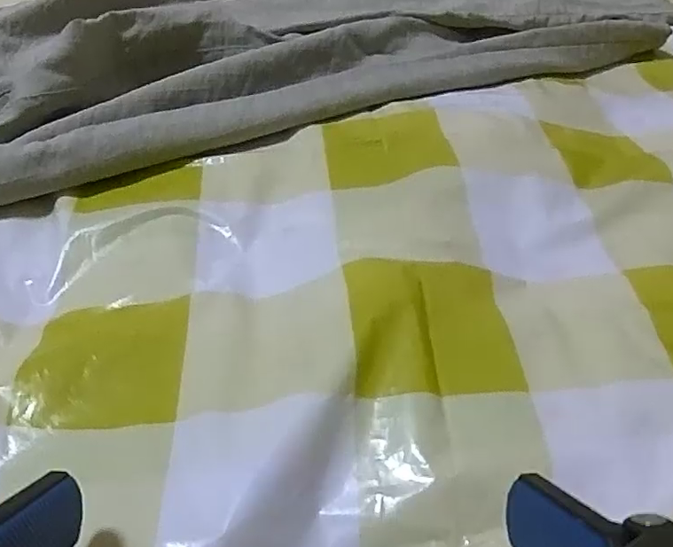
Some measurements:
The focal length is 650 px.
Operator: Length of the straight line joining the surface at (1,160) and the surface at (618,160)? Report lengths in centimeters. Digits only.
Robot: 28.0
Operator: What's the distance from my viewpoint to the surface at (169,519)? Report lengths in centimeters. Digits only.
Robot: 15.6
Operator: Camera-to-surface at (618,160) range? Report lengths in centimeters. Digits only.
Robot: 29.5
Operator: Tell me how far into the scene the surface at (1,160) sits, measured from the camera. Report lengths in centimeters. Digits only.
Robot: 25.3
